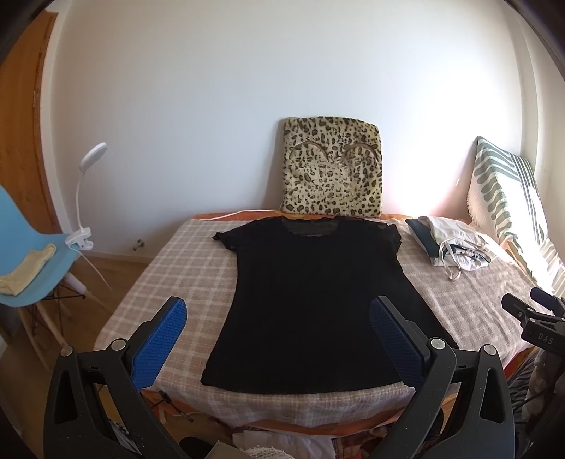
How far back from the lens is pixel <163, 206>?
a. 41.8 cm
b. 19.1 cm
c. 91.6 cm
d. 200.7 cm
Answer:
c
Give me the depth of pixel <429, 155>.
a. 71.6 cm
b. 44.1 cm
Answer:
a
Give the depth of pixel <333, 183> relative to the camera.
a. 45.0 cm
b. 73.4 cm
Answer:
b
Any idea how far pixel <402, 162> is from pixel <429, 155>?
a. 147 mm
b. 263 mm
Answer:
a
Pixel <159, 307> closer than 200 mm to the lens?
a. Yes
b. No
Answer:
b
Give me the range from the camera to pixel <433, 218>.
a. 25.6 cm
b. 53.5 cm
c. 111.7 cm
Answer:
b
